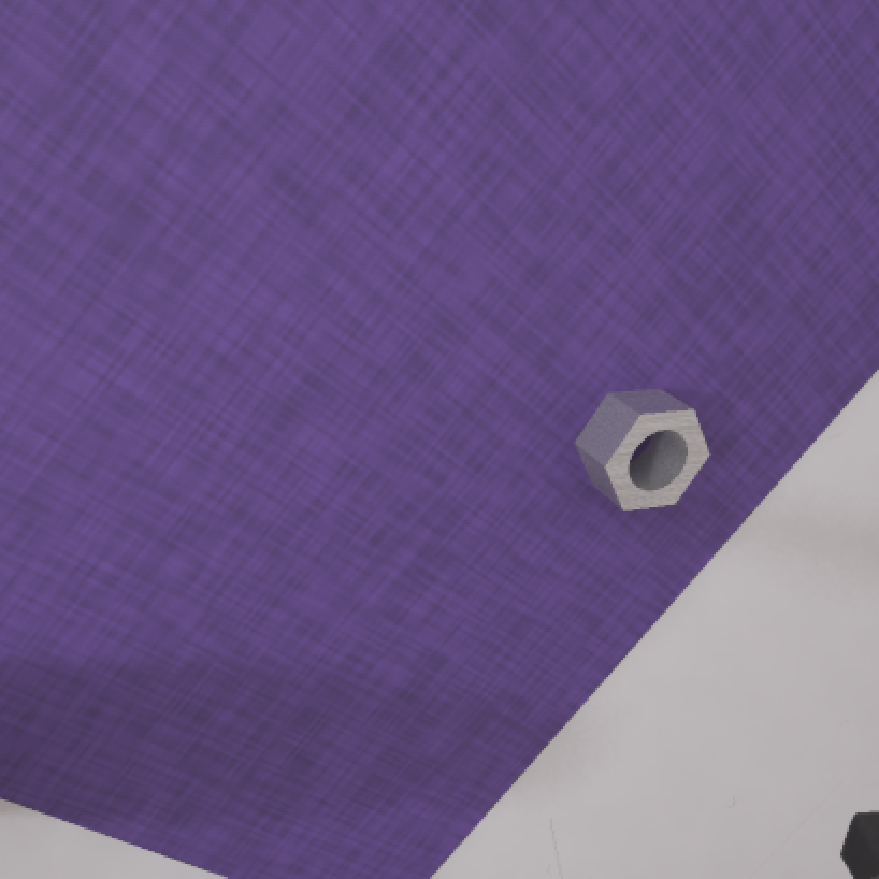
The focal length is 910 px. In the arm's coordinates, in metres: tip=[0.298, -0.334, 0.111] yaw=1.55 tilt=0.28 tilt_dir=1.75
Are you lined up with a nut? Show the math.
Nut: at (656, 460)
Spot straight below the gripper: (221, 423)
Gap right in the picture ≈ 0.109 m
Gap up in the picture ≈ -0.025 m
Picture right, in the arm's axes = (cos(yaw), sin(yaw)) = (cos(1.55), sin(1.55)) = (0.021, 1.000)
Picture up, in the arm's axes = (-sin(yaw), cos(yaw)) = (-1.000, 0.021)
Move = gap right × picture right + gap up × picture up = 0.109 × (0.021, 1.000) + (-0.025) × (-1.000, 0.021) = (0.027, 0.108) m
Target = tip + move = (0.298, -0.334) + (0.027, 0.108) = (0.325, -0.226) m
Length of the move = √(0.027² + 0.108²) = 0.111 m
Lined up (within 0.02 m)? 0.111 ≥ 0.02, so no
